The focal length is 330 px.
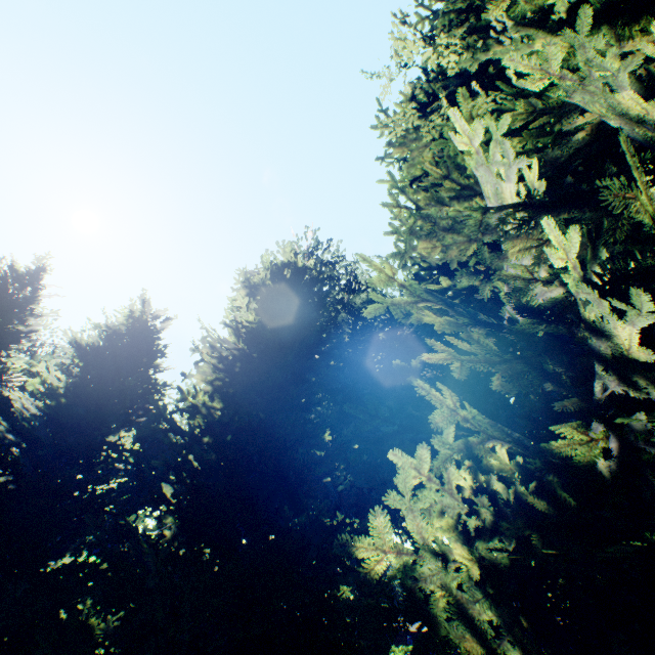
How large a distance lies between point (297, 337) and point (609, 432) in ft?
28.2

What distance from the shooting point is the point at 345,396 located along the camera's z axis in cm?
2017

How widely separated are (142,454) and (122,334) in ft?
78.7

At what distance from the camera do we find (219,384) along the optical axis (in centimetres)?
902

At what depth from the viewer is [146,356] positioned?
452 inches

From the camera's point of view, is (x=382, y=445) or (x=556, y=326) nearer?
(x=556, y=326)

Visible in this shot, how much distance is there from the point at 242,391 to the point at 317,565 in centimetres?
445

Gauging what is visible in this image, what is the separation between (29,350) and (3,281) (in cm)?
1631

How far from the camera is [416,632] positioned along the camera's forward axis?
2948 inches

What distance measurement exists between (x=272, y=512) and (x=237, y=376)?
3.68 metres

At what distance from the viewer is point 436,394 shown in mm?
3834

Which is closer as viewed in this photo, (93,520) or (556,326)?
(556,326)

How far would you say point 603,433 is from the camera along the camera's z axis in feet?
10.6

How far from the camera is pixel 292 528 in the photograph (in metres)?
6.82

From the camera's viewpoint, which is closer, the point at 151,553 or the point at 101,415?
the point at 151,553

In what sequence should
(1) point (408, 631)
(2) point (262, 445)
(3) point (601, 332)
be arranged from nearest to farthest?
(3) point (601, 332) < (2) point (262, 445) < (1) point (408, 631)

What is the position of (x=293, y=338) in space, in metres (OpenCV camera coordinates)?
(-1.12, 0.35, 10.69)

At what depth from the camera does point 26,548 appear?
24.0ft

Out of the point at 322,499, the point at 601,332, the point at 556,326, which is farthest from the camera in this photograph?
the point at 322,499

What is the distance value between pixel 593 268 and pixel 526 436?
320cm

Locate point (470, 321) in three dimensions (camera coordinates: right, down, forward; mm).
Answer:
(2204, -87, 5055)

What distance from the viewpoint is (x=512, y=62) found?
307 cm

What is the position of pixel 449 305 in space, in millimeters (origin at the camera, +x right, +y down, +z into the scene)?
(1952, -351, 5227)
